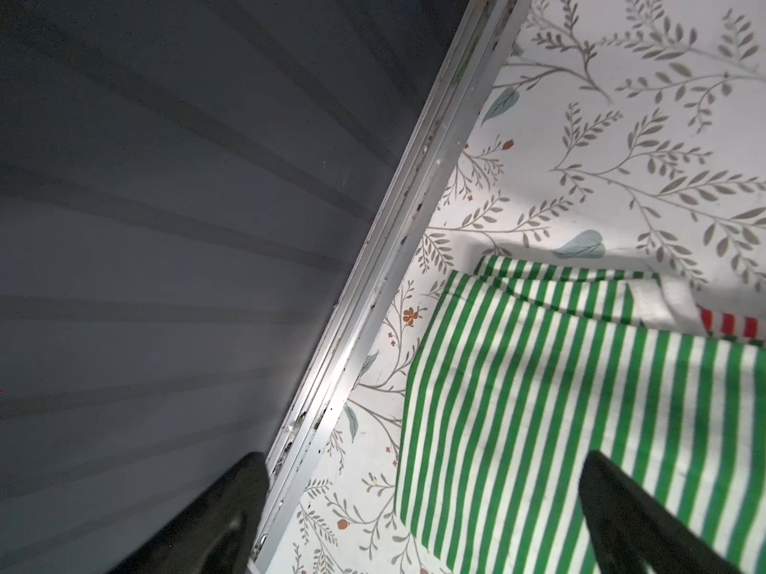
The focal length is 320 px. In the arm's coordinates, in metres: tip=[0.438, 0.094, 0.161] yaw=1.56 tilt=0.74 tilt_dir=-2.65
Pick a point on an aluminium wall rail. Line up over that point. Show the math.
Aluminium wall rail: pixel (386, 294)
Where the gripper would land: (490, 408)
Gap right in the image: about -0.099 m
Gap up in the image: about 0.073 m
Image right, in the arm's axes = (cos(yaw), sin(yaw)) = (cos(1.56), sin(1.56)) = (0.011, 1.000)
Image up, in the arm's axes = (-sin(yaw), cos(yaw)) = (-1.000, 0.011)
Move = gap right * image right + gap up * image up = -0.099 * (0.011, 1.000) + 0.073 * (-1.000, 0.011) = (-0.074, -0.098) m
New position = tip + move = (0.438, 0.094) + (-0.074, -0.098) = (0.364, -0.004) m
Length of the move = sqrt((-0.074)^2 + (-0.098)^2) = 0.123 m
Lined up before moving (within 0.02 m)? 0.123 >= 0.02, so no
